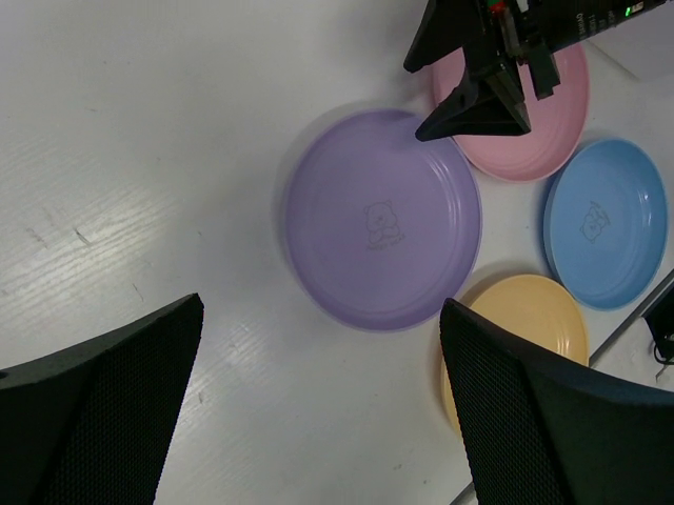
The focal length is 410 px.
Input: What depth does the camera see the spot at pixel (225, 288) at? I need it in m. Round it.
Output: 0.34
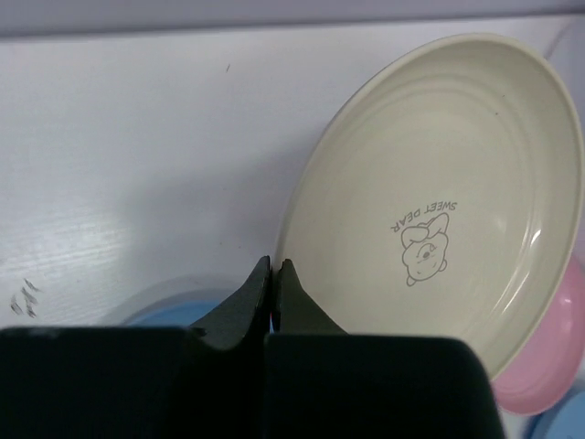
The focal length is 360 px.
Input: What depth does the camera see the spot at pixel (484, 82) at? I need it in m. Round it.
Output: 0.17
